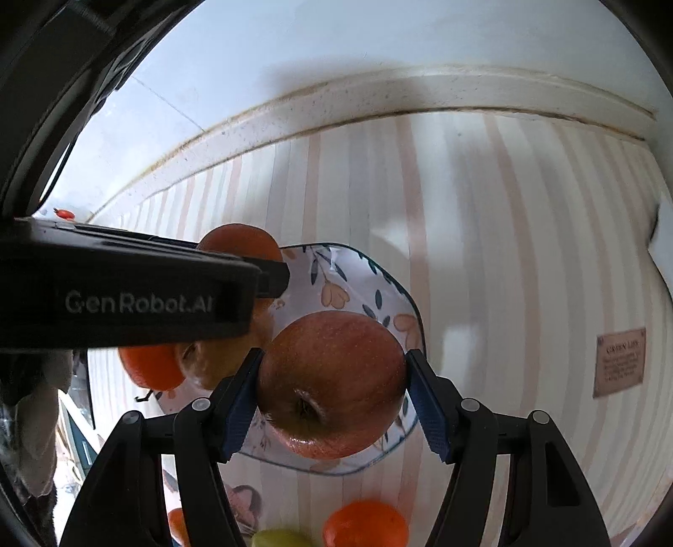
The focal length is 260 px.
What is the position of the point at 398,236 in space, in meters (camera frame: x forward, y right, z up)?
(0.179, 0.045, 0.036)

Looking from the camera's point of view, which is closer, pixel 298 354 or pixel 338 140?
pixel 298 354

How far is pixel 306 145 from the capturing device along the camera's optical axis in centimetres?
22.3

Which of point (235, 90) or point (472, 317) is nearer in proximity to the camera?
point (472, 317)

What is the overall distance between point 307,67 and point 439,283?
0.662ft

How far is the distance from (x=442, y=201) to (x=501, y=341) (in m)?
0.106

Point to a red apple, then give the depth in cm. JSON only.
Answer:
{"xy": [332, 383], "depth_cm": 8.1}

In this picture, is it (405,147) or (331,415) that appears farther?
(405,147)

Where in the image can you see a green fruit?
[279, 540]

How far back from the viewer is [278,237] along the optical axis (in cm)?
21.5

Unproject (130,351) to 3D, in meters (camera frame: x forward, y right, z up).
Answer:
(0.154, -0.162, -0.052)

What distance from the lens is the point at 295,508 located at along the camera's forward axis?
167 millimetres

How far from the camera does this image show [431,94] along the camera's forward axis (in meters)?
0.168

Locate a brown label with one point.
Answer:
(621, 361)

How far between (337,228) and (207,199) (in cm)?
16.8

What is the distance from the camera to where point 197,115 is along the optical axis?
0.643 ft

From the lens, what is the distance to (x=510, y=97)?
5.73 inches

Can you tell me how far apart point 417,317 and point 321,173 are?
148 mm

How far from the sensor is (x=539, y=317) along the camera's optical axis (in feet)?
0.444

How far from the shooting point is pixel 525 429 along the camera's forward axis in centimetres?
5.7
